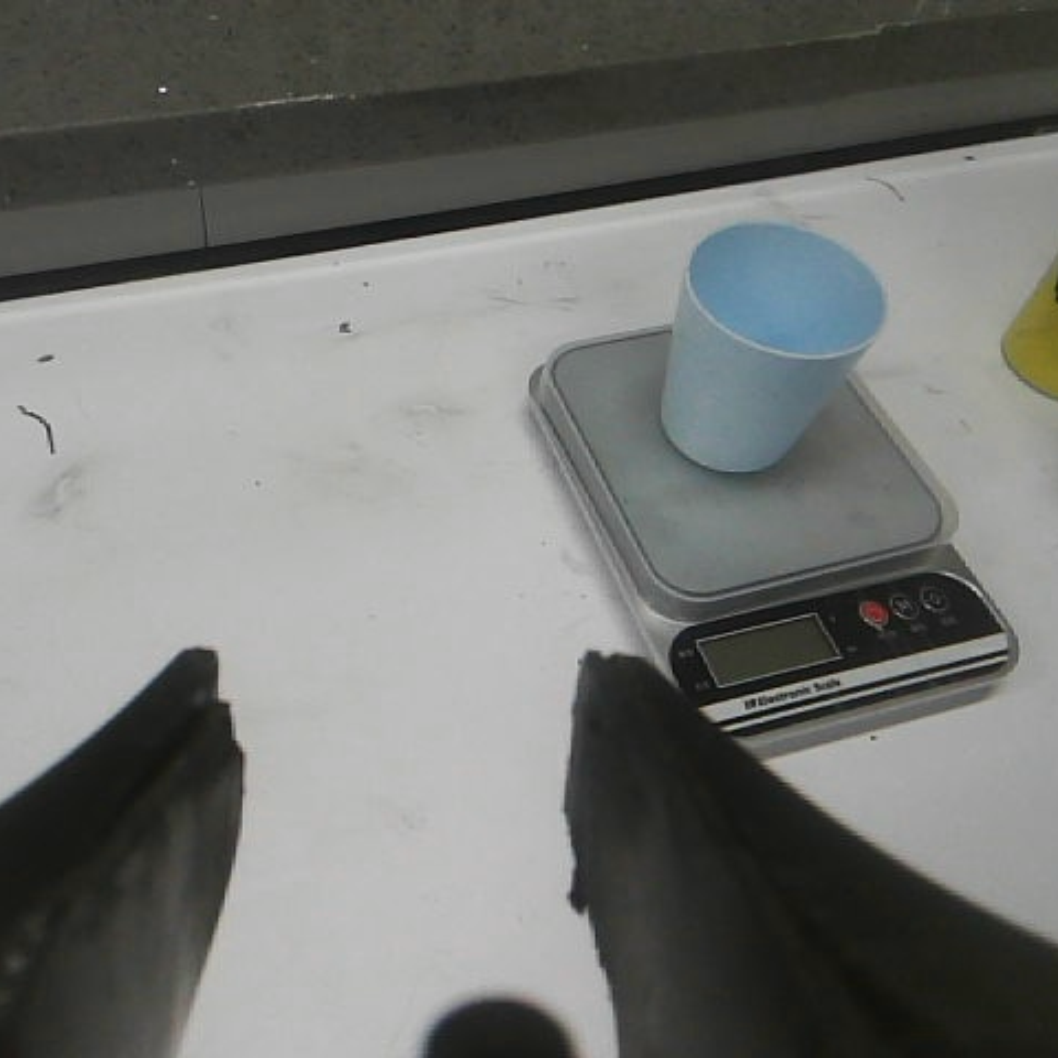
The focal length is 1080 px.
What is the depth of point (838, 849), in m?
0.08
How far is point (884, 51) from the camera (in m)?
0.60
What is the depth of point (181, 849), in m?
0.10
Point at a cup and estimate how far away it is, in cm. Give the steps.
Pixel: (781, 307)
Endpoints: (673, 443), (826, 238)
Span in pixels = √((826 − 673)² + (443 − 238)²) = 256 px
Physical span ≈ 9.9 cm
Distance from the camera = focal length × physical span ÷ span in pixels = 1080 × 9.9 ÷ 256 = 41.8 cm
